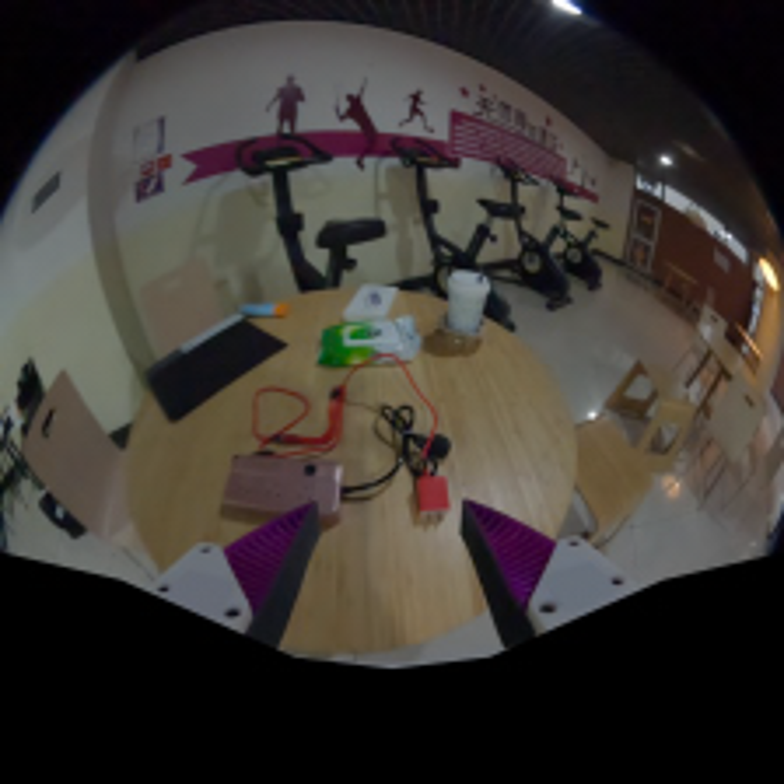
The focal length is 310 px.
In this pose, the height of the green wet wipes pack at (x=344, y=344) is 0.04 m.
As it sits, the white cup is 0.15 m tall.
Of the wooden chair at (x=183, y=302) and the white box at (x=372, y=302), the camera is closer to the white box.
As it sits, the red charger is 0.03 m tall.
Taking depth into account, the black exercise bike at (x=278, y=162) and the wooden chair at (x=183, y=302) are 0.83 m apart.
